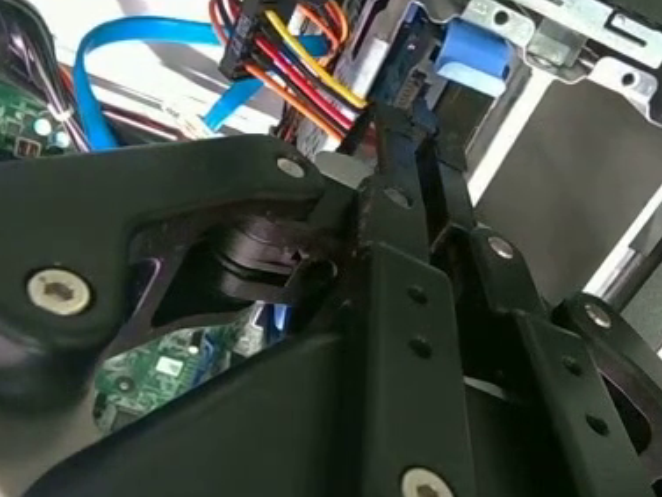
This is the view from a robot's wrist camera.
Measured from the camera, the spot at <620, 183> is 20.9 centimeters away.
Measured from the camera, the spot at <517, 492> is 7.9 centimeters away.
Measured from the camera, the spot at <462, 162> is 14.9 centimeters away.
Measured from the camera, the spot at <194, 457> is 6.7 centimeters away.
Measured from the camera, the spot at <575, 14> is 14.5 centimeters away.
Measured from the camera, the spot at <14, 408> is 7.1 centimeters away.
In camera coordinates, the spot at <264, 37> has a depth of 16.8 centimeters.
Straight-line distance, the spot at <462, 162> to the spot at <620, 183>: 8.5 centimeters.
